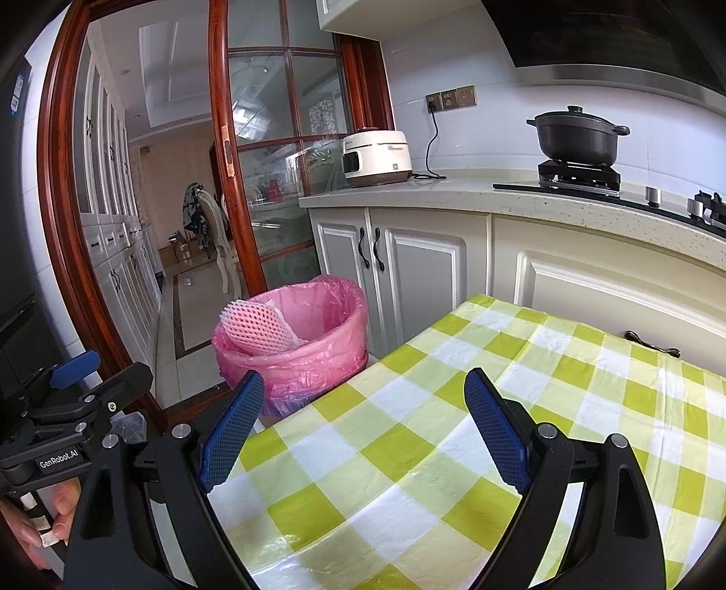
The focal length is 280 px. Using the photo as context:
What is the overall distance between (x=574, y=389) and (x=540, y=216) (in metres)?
0.275

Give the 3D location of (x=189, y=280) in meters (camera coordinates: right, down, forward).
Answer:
(-2.423, -0.264, 3.318)

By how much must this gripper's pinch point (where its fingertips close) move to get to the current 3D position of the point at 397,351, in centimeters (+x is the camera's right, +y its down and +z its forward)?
(4.7, 4.0, 28.1)

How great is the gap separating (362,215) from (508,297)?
469 millimetres

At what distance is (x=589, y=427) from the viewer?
208mm

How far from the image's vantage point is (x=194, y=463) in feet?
0.204

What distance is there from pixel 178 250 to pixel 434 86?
5027 mm

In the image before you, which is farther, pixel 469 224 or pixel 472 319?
pixel 469 224

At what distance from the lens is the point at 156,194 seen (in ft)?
11.958

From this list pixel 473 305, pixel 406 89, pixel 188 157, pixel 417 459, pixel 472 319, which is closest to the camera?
pixel 417 459

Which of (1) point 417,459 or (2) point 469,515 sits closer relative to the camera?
(2) point 469,515

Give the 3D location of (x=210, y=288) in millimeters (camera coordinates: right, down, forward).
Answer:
(-1733, -128, 2811)

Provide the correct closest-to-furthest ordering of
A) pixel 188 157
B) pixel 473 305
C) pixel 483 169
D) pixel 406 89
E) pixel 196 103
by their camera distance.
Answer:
pixel 473 305 → pixel 483 169 → pixel 406 89 → pixel 196 103 → pixel 188 157

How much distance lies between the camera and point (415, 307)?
2.533ft

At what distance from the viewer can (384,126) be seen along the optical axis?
3.991 ft

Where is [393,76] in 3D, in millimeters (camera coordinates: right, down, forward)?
(142, -1127, 1078)

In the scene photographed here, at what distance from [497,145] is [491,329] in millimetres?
856

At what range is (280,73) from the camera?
0.925 metres

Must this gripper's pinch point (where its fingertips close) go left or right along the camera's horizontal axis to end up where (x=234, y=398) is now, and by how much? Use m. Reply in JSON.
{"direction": "left", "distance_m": 0.048}

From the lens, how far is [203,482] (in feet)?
0.191

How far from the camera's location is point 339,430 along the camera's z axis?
0.950 feet

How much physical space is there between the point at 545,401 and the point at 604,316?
243 mm

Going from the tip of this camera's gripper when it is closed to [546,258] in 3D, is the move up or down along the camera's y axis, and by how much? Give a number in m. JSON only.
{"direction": "up", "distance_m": 0.110}

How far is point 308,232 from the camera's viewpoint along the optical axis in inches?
50.46

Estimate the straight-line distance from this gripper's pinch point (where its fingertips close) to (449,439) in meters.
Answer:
0.185

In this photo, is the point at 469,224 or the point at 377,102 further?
the point at 377,102

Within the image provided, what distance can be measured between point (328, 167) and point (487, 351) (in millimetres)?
1181
